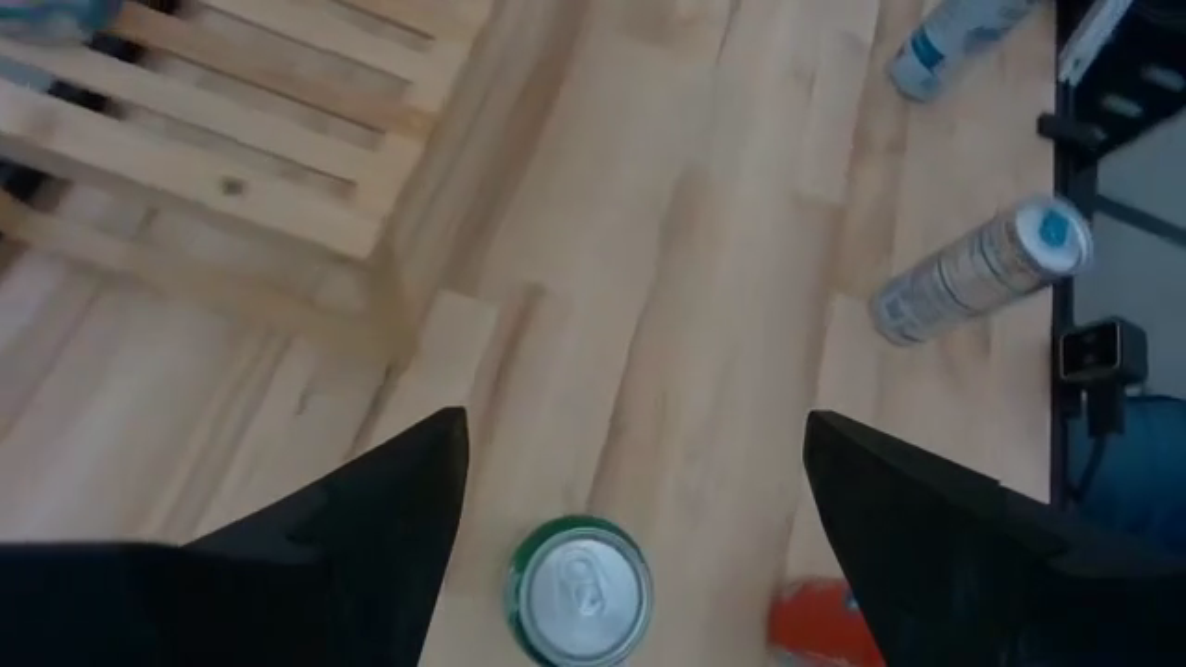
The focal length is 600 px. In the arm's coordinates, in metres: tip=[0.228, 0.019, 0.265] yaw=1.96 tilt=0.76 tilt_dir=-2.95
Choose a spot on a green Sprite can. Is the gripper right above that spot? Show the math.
Green Sprite can: at (579, 582)
Going straight down, the gripper lands at: (553, 527)
Offset right in the image ≈ 0.011 m
Offset up in the image ≈ -0.022 m
Image right, in the arm's axes = (cos(yaw), sin(yaw)) = (cos(1.96), sin(1.96)) = (-0.379, 0.925)
Image up, in the arm's axes = (-sin(yaw), cos(yaw)) = (-0.925, -0.379)
Move = offset right × image right + offset up × image up = 0.011 × (-0.379, 0.925) + (-0.022) × (-0.925, -0.379) = (0.016, 0.019) m
New position = tip + move = (0.228, 0.019) + (0.016, 0.019) = (0.244, 0.038) m
Length of the move = √(0.016² + 0.019²) = 0.025 m
Lined up (within 0.02 m)? 0.025 ≥ 0.02, so no
